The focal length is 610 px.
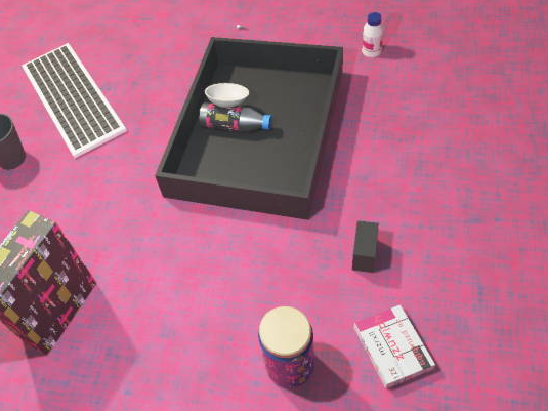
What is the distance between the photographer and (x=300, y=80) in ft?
4.500

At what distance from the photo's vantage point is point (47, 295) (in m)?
0.987

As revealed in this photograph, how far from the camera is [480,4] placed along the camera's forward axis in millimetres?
1468

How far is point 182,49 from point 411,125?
1.903ft

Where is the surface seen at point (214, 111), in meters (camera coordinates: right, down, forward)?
(-0.125, -0.199, 1.267)

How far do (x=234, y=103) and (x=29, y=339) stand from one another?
23.63 inches

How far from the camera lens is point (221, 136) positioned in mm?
1296

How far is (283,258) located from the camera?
1126 millimetres

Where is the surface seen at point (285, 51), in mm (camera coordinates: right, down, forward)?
(25, -342, 1349)

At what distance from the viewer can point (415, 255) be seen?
3.651 feet

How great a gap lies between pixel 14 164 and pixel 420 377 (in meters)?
0.922

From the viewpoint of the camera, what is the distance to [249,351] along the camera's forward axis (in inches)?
40.63

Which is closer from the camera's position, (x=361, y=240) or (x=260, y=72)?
(x=361, y=240)

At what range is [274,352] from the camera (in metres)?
0.877

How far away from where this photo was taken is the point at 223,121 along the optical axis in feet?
4.150

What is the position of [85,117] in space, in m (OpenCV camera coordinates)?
(-0.428, -0.201, 1.343)

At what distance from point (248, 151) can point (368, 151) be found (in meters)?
0.244

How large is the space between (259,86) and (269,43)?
0.319 ft

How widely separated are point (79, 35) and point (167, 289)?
2.608ft
